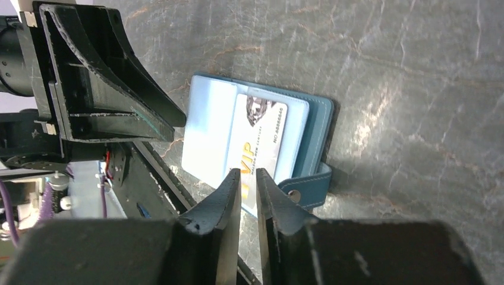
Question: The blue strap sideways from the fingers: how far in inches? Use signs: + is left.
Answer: -1.4

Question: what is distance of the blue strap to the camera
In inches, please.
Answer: 6.0

